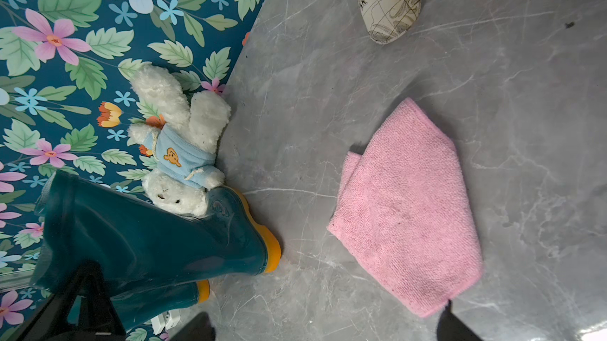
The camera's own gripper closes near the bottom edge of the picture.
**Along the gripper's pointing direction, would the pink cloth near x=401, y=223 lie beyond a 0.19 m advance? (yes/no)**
No

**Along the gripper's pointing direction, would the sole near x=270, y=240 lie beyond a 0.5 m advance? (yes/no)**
No

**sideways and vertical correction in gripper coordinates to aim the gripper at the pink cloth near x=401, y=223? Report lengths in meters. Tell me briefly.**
The gripper should go 0.089 m right and 0.053 m down.

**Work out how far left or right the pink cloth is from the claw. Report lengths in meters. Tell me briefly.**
Probably 0.089 m right.

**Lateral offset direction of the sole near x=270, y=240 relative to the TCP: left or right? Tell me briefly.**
Should be left.

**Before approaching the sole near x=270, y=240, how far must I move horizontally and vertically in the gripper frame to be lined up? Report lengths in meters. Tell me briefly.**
It's 0.079 m left and 0.159 m down.

